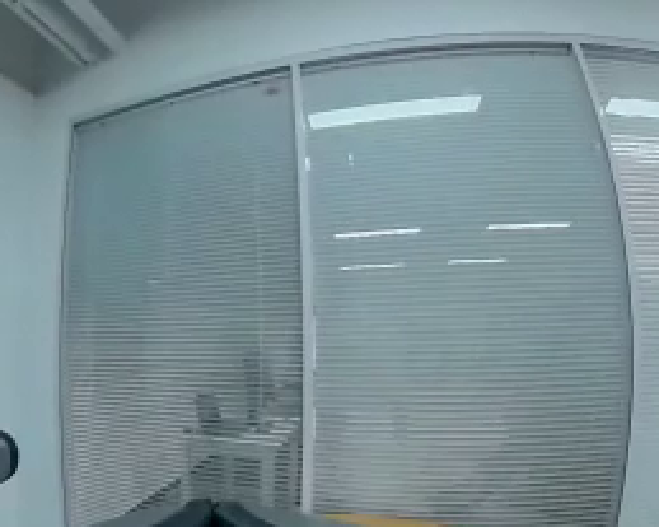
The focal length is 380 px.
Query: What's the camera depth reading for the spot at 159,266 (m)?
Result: Around 1.50 m.
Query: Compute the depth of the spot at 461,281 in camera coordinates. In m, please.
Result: Around 1.36 m.
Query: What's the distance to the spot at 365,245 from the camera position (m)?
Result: Around 1.42 m.
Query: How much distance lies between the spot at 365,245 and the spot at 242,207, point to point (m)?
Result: Around 0.50 m.
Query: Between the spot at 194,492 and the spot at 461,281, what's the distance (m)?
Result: Around 1.29 m.
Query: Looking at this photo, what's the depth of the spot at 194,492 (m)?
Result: Around 1.31 m.
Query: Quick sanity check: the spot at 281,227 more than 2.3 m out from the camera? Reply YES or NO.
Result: NO.
